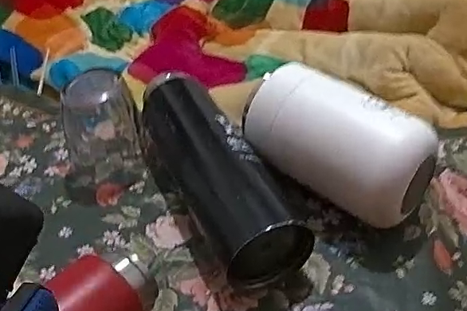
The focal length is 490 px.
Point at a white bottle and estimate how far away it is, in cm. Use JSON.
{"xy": [362, 153], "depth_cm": 32.3}
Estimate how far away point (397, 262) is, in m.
0.338
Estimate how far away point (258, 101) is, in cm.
37.0
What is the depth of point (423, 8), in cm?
71.3
